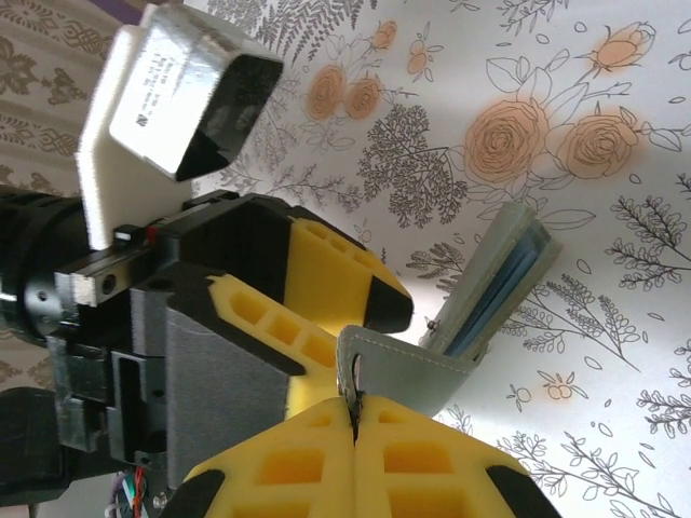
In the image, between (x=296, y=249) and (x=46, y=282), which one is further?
(x=296, y=249)

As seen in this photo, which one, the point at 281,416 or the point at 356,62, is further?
the point at 356,62

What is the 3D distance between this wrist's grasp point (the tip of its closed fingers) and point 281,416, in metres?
0.021

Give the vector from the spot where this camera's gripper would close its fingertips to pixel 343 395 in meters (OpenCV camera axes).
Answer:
(-0.002, -0.007, -0.004)

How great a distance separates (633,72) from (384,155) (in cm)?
12.5

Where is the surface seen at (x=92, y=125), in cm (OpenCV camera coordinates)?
(-7.2, -3.7, 11.7)

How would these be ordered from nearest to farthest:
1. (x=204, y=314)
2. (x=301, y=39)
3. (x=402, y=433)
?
(x=402, y=433)
(x=204, y=314)
(x=301, y=39)

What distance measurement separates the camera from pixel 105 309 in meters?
0.124

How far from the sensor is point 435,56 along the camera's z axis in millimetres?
230

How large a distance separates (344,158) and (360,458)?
0.748ft

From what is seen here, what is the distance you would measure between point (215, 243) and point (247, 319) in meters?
0.050

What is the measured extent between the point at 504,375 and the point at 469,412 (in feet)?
0.082

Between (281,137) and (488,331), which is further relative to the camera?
(281,137)

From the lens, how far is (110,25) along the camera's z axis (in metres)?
0.559

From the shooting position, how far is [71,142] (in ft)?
1.882

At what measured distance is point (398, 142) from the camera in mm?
242

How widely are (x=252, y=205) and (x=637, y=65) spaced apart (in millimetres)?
161

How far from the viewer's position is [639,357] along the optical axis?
148 mm

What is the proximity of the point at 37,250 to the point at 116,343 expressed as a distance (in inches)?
2.20

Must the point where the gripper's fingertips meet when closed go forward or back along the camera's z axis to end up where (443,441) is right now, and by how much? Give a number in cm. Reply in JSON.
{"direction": "back", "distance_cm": 2.3}

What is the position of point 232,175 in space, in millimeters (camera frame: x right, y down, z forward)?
(-104, -75, 377)

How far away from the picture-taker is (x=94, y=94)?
22.53 inches

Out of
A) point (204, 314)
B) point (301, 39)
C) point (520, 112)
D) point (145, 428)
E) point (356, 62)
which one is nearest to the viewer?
point (204, 314)

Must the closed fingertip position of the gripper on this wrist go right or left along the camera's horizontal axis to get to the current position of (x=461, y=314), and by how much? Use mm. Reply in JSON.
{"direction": "right", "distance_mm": 42}

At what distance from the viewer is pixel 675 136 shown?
5.86 inches

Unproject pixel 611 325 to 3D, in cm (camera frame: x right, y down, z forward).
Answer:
(9.8, 2.5, 15.5)

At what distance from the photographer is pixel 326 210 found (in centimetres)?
27.9
